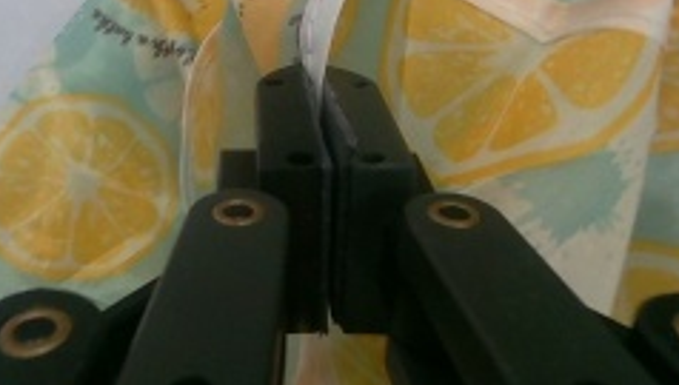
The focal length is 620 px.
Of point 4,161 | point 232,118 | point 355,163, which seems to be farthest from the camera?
point 4,161

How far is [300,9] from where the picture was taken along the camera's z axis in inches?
4.94

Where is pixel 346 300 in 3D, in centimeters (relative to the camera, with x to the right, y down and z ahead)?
(0.1, 1.5, 8.9)

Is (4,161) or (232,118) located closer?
(232,118)

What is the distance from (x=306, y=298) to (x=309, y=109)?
0.030 metres

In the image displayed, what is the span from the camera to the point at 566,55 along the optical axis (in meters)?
0.110

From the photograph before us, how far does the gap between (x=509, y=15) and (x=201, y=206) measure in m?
0.073

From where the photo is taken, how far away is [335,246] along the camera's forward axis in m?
0.090

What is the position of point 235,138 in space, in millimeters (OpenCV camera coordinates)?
(-23, -12, 132)

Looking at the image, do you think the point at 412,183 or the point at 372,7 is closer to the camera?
the point at 412,183

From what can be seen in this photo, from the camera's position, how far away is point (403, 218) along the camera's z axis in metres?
0.079

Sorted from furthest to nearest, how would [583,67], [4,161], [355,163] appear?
1. [4,161]
2. [583,67]
3. [355,163]

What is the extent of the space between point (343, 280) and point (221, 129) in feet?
0.189

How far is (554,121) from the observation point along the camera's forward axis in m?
0.107

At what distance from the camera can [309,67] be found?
0.385 feet

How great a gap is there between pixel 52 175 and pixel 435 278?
123mm

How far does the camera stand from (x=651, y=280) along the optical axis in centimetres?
11.5

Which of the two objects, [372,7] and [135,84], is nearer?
[372,7]

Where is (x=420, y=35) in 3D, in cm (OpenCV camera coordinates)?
(1.6, -3.1, 12.3)

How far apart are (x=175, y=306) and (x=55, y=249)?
0.103 m

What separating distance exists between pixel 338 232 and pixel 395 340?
0.65 inches

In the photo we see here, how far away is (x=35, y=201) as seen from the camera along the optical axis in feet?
0.500

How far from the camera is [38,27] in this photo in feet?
0.629
